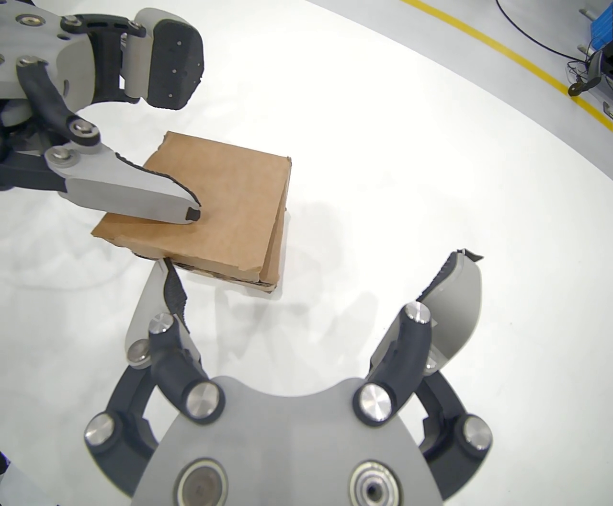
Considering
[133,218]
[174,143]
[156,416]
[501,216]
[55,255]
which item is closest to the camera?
[133,218]

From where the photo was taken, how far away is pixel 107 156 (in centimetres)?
8.9

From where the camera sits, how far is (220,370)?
0.192 m

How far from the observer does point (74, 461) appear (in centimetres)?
16.9

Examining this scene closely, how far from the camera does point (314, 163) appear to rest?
0.236 metres

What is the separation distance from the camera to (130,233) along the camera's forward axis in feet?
0.358

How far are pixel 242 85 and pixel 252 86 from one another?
0.45 inches

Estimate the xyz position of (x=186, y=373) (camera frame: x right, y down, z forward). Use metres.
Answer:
(-0.033, 0.039, 0.066)

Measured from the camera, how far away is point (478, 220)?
23.0cm

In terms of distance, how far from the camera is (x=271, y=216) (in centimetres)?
12.4

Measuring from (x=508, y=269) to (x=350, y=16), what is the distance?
5.144 feet

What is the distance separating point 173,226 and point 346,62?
0.286m

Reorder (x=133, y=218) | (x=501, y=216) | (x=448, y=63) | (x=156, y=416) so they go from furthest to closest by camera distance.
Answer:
(x=448, y=63)
(x=501, y=216)
(x=156, y=416)
(x=133, y=218)

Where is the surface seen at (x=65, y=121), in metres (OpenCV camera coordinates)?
(-0.087, -0.046, 0.080)

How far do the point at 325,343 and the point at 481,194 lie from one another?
0.741 feet

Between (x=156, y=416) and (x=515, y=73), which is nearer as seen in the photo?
(x=156, y=416)

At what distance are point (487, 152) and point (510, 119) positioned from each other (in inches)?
2.70

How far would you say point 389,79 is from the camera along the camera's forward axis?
263 millimetres

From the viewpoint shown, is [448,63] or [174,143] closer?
[174,143]

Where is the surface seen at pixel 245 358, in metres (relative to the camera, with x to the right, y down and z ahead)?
(-0.045, 0.099, 0.195)

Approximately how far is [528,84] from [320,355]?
5.945 ft

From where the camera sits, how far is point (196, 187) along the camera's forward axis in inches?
4.99

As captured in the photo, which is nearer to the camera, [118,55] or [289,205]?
[118,55]
